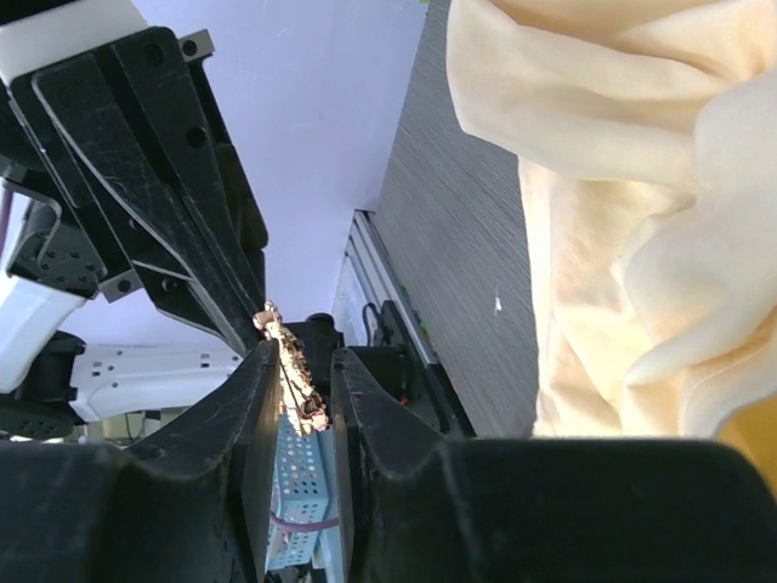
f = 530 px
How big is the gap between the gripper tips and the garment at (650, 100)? 0.19 m
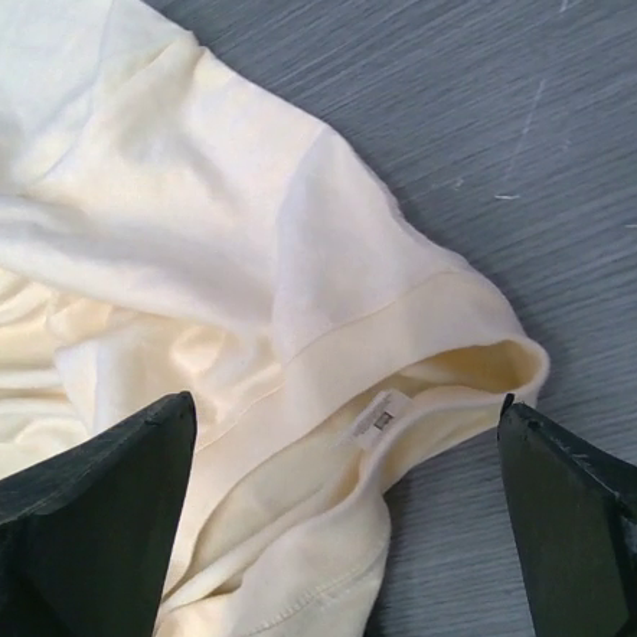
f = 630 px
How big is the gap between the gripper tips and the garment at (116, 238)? 0.17 m
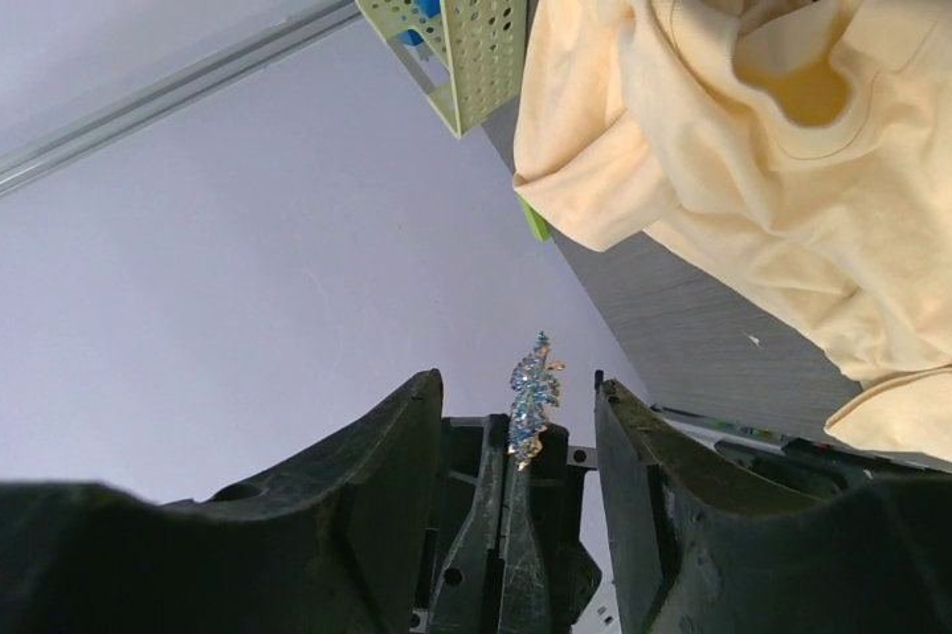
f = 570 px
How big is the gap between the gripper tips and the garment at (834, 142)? 0.17 m
